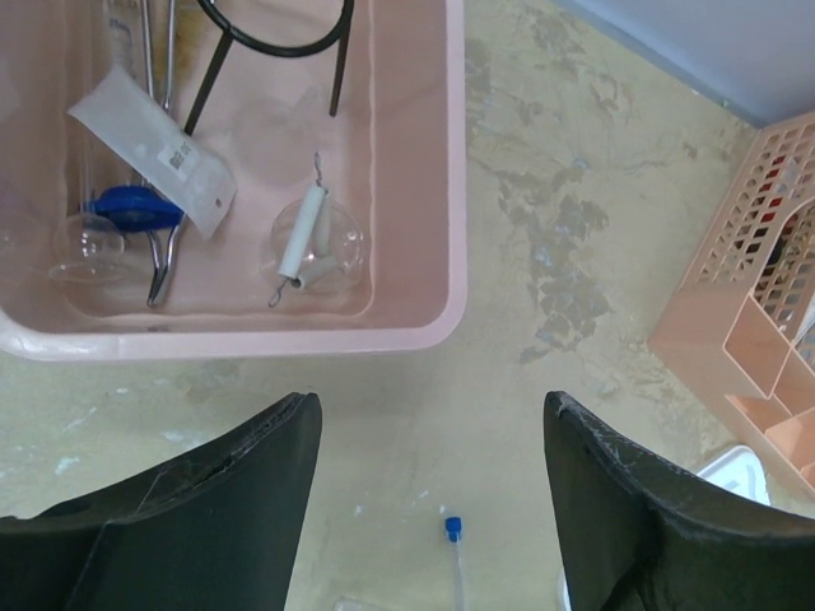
### If the photo were flipped vertically, which side would the white packet at (119,111) be on, left or right? Return JSON.
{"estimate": "left"}

### If this photo were flipped horizontally, which side would the white packet at (119,111) be on, right or left? Return JSON.
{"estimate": "right"}

